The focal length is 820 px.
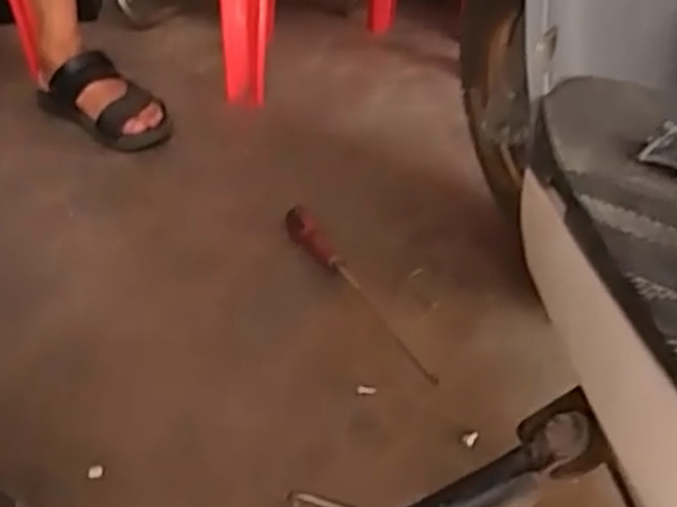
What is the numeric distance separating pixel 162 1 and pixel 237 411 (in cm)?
120.5

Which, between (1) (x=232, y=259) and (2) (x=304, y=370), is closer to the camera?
(2) (x=304, y=370)

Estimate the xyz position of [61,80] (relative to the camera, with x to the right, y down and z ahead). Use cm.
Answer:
(-42.2, -26.4, 122.7)

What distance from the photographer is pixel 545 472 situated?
1.410 ft

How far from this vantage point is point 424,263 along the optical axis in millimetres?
952

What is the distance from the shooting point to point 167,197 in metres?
1.074

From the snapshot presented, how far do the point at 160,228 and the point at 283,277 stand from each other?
18.3 cm

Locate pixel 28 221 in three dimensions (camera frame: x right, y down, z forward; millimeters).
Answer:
(-383, -39, 993)

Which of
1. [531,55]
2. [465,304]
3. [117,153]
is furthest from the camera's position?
[117,153]

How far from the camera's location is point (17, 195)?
1055 mm

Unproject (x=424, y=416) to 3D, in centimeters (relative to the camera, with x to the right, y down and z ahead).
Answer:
(7.7, 14.7, 74.5)

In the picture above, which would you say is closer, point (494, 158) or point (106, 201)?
point (494, 158)

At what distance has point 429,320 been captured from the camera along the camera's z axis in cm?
85.8

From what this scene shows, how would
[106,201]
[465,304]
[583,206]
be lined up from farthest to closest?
1. [106,201]
2. [465,304]
3. [583,206]

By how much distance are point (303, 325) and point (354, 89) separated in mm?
603

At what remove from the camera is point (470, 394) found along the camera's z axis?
2.507 feet

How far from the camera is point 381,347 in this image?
81.5cm

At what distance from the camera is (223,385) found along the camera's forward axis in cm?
78.7

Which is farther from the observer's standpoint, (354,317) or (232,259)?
(232,259)

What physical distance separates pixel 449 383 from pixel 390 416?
2.92 inches

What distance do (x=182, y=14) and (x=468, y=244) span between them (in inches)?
39.28

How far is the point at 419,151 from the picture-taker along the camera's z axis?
1125mm

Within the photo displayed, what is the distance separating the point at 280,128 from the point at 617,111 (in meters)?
0.824
